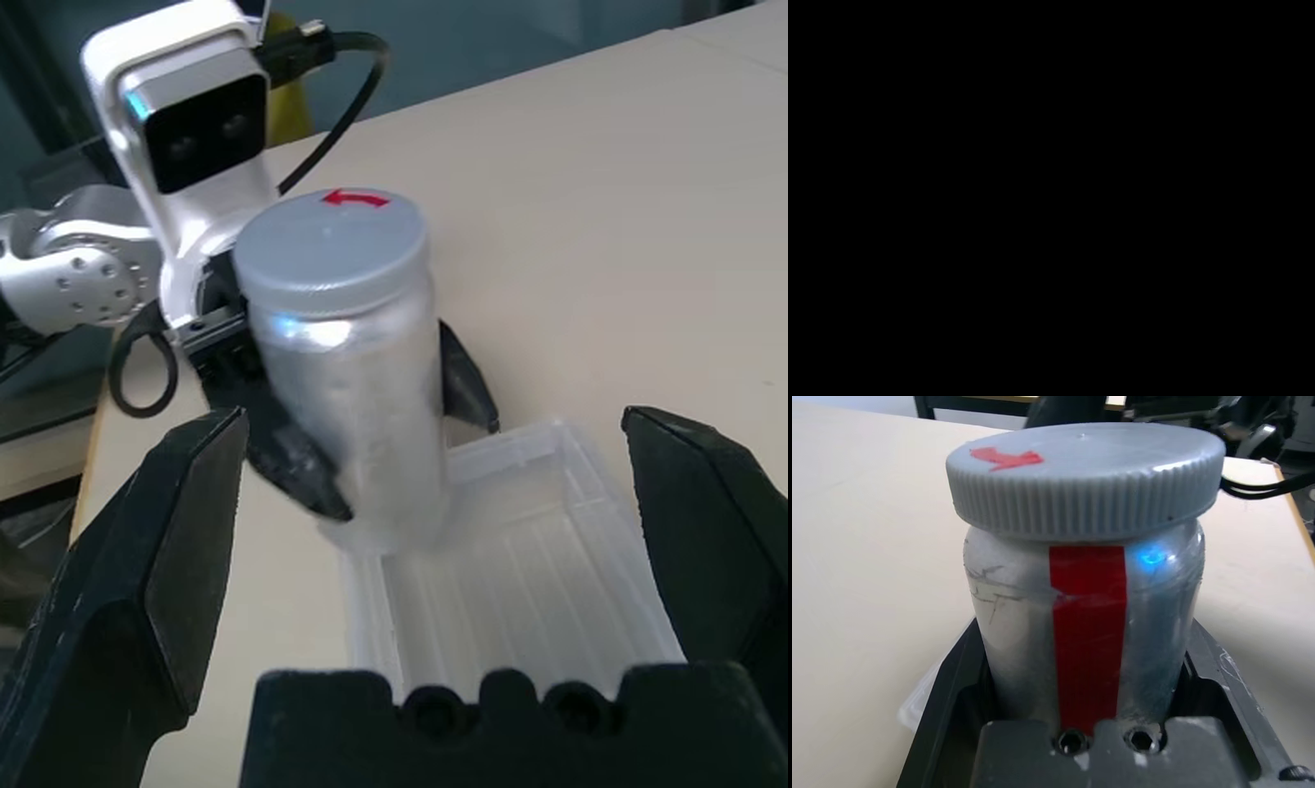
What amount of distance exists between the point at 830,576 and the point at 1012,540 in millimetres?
247

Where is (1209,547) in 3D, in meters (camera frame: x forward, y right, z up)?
(0.316, 0.153, 0.046)

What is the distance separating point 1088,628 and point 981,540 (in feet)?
0.092

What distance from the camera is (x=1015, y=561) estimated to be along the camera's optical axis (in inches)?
2.44

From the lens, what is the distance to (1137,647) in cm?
6.8

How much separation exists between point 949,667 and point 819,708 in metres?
0.128

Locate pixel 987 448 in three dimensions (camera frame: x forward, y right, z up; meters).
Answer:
(0.071, -0.015, 0.032)

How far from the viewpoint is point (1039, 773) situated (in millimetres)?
55

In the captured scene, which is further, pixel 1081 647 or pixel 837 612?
pixel 837 612

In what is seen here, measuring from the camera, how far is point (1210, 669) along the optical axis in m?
0.080

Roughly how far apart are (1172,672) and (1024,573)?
4.5 cm

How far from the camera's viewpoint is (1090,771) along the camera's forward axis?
0.055m

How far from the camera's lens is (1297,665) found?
0.207 m

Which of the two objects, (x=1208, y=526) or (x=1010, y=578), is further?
(x=1208, y=526)

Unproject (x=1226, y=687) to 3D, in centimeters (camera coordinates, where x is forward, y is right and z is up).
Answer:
(7.5, 4.0, -2.2)

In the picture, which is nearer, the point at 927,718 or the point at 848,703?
the point at 927,718

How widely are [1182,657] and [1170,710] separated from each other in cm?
1.7

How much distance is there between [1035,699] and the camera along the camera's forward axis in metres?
0.078

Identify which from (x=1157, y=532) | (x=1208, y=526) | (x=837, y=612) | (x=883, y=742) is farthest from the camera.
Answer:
(x=1208, y=526)

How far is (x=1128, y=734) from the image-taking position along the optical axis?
6.1 centimetres

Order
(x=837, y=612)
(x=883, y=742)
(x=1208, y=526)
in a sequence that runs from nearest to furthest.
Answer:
(x=883, y=742)
(x=837, y=612)
(x=1208, y=526)

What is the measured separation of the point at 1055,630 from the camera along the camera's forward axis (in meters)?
0.065
